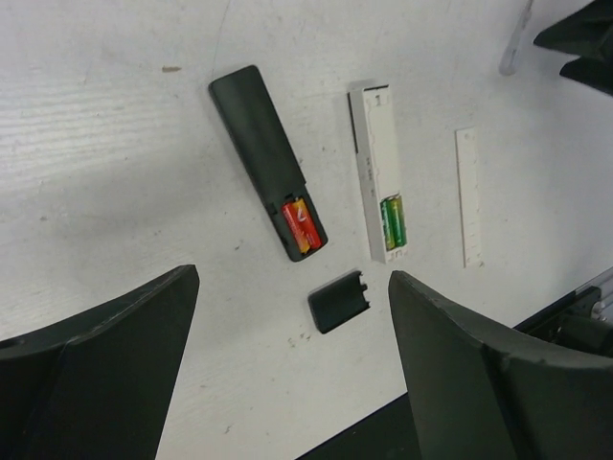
Estimate how far from the lens the spot at pixel (380,166) is. Tell me briefly.
That's 313 mm.
Find the depth of the spot at pixel (442,332). Tell me briefly.
About 91 mm from the camera.
What's the additional depth of the spot at pixel (559,263) compared with the spot at pixel (225,190)? Tell me briefly.
Roughly 233 mm.
How far off is the spot at pixel (559,263) from the spot at pixel (256,268)? Tell me briefly.
It's about 443 mm.
Where along the depth axis is the spot at pixel (256,268), counting from the camera? Tell me briefly.
Estimated at 299 mm.
Tell me if the spot at pixel (230,145) is beyond 540 mm from the camera.
No
